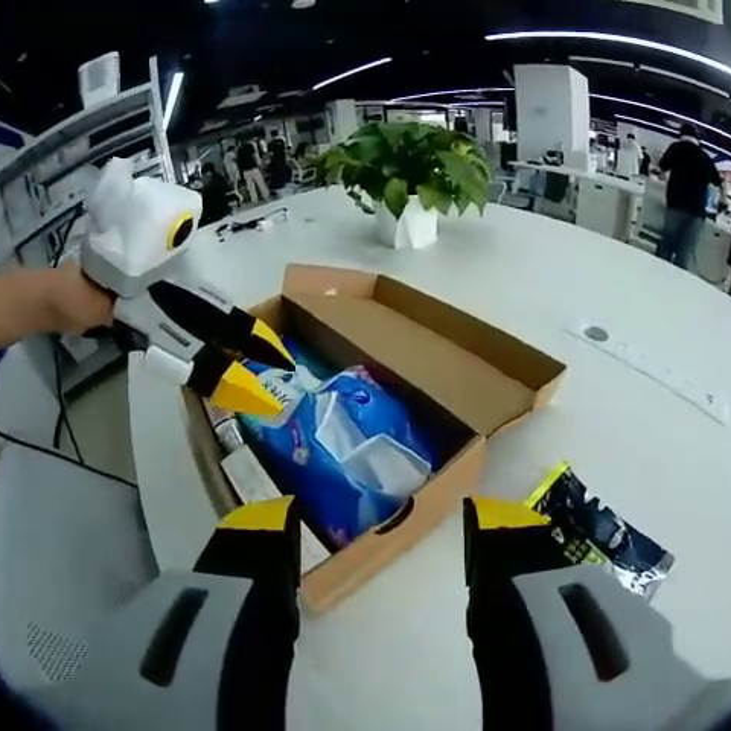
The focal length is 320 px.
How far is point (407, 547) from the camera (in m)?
0.21
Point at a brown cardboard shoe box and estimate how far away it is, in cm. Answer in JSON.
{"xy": [466, 379], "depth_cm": 28.7}
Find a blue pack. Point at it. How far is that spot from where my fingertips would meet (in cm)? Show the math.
Where the fingertips would meet: pixel (407, 490), depth ≈ 12.8 cm
Blue pack: pixel (344, 448), depth ≈ 20.6 cm
Ahead = object depth - fingertip depth = 20.6 - 12.8 = 7.8 cm
Right of the fingertips ≈ -3.5 cm
Down from the fingertips ≈ 0.4 cm
Distance = √(ahead² + right² + down²) = √(7.8² + (-3.5)² + 0.4²) = 8.6 cm
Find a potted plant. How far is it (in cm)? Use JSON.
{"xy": [405, 171], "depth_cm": 54.1}
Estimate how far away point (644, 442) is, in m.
0.25
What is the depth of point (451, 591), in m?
0.18
